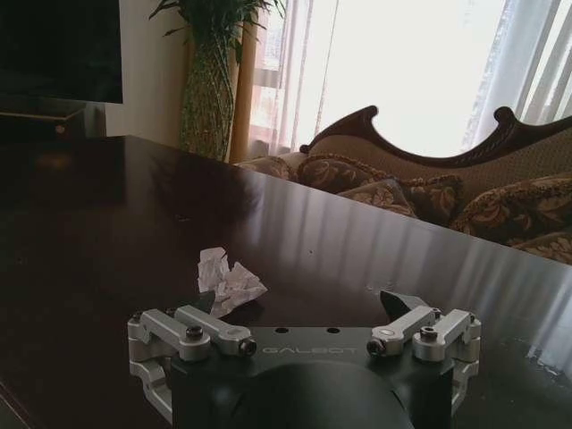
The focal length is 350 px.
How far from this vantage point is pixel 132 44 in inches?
92.39

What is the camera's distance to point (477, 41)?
185.9cm

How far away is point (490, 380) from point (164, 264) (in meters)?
0.257

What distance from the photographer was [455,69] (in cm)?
194.3

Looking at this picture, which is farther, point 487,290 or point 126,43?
point 126,43

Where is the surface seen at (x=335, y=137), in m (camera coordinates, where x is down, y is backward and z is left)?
(-0.401, -1.767, -0.268)

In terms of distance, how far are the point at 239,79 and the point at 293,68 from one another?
1.364 ft

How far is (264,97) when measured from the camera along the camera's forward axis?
266.6cm

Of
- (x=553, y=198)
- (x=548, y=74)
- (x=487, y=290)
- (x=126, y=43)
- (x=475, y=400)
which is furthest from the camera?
(x=126, y=43)

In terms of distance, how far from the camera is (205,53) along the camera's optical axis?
1.893 meters

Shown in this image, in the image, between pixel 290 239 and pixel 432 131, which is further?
pixel 432 131

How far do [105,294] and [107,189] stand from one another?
233 mm

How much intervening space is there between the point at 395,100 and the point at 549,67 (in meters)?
0.761

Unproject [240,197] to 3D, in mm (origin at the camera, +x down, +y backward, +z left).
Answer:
(-25, -483, 58)

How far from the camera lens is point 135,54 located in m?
2.381

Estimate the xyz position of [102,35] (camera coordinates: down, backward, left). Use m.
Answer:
(-1.030, -1.964, 1.025)

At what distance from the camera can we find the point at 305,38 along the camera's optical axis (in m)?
2.351

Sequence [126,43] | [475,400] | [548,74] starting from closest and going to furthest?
[475,400] → [548,74] → [126,43]

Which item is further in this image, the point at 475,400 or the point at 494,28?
the point at 494,28

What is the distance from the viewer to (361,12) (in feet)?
6.939

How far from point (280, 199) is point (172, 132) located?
8.612 ft

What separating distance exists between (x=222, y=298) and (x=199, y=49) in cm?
194.8

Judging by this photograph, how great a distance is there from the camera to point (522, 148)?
55.04 inches
